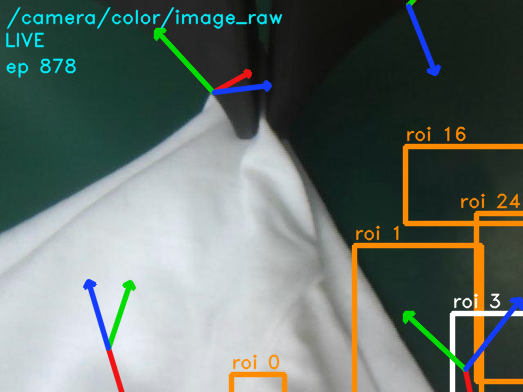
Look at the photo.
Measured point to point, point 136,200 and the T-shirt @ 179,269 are 1in apart.
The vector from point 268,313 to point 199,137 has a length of 2in.
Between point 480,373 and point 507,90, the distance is 3in.
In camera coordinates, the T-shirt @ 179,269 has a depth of 5in.
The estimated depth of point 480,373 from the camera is 4in.
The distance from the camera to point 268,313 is 4in.
